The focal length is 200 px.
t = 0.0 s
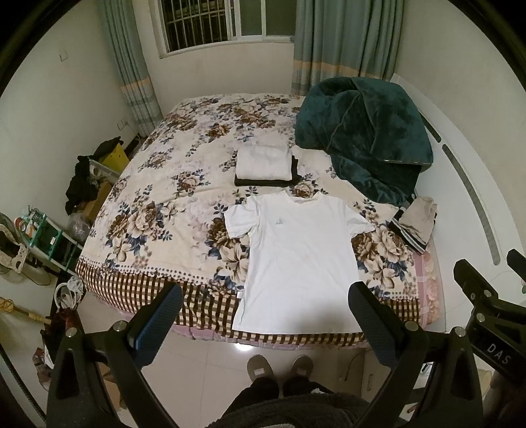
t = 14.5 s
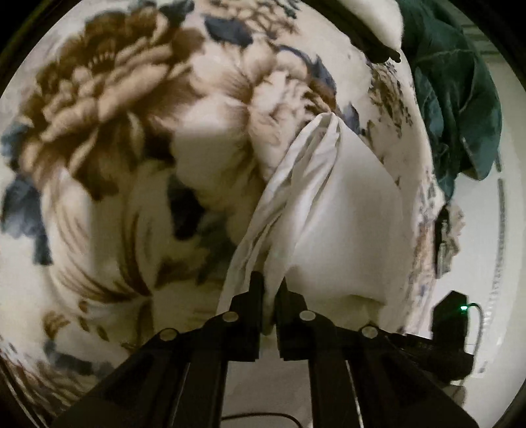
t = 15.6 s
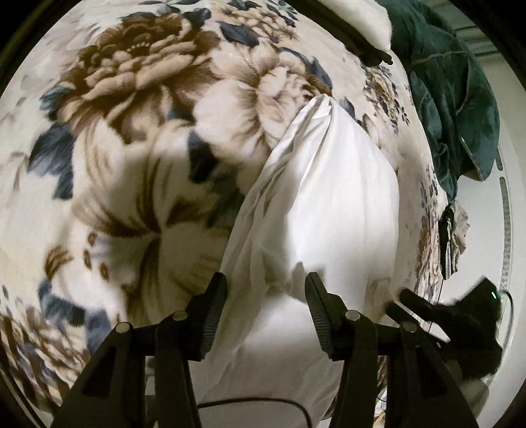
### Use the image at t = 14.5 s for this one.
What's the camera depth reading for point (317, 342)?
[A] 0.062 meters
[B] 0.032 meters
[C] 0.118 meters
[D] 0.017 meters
A

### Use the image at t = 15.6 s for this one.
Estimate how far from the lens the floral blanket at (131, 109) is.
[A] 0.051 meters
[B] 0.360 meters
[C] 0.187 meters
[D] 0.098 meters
D

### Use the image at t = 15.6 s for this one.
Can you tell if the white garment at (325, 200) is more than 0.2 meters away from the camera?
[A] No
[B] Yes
A

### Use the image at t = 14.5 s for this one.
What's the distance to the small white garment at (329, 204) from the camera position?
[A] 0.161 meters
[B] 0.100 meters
A

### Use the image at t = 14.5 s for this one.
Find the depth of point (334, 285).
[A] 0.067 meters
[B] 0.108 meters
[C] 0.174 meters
C

